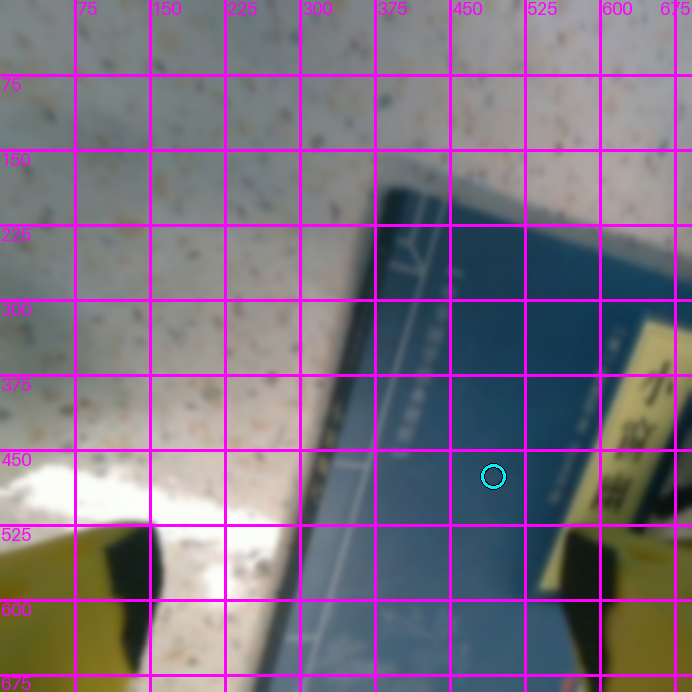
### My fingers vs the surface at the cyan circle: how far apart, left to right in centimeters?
right by 3.8 cm

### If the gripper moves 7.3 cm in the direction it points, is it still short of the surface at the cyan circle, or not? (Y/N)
N

